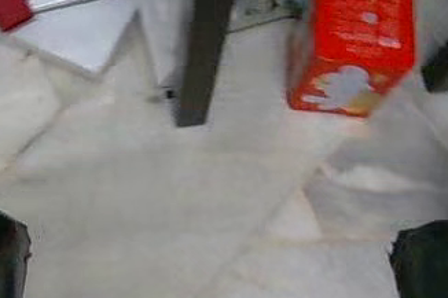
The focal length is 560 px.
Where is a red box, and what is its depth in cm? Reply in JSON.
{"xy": [352, 48], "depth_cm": 62.6}
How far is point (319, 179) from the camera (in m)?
0.714
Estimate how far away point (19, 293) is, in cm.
9.8
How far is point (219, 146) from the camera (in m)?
0.716
